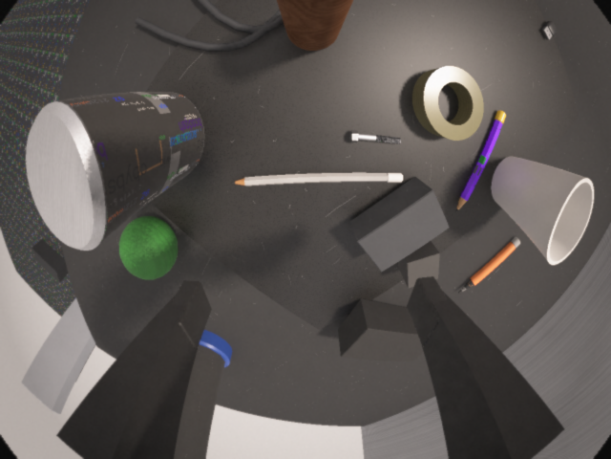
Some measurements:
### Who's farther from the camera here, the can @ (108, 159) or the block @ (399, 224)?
The block.

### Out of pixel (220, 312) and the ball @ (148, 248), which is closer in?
The ball @ (148, 248).

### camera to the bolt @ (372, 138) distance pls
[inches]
5.8 inches.

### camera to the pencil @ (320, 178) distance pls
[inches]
6.4 inches.

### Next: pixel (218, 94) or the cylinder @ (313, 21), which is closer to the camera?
The cylinder @ (313, 21).

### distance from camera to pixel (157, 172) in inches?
3.9 inches.

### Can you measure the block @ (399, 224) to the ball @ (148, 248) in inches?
7.4 inches.

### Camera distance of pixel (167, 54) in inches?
4.6 inches.

